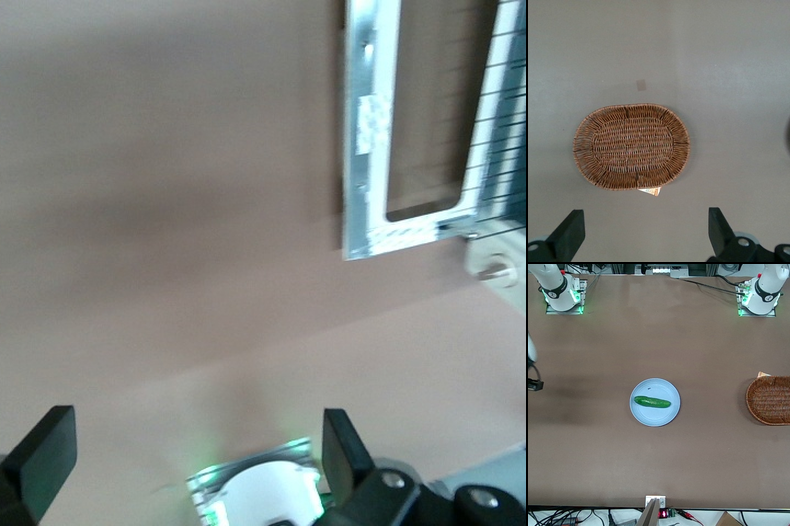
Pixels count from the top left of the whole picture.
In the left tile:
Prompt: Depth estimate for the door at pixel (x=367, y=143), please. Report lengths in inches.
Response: 14.9in

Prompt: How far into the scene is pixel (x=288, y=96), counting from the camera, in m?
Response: 0.371m

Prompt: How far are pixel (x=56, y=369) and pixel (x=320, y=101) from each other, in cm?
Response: 38.6cm

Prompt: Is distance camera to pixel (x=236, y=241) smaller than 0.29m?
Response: nope

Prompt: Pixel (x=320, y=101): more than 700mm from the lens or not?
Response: nope

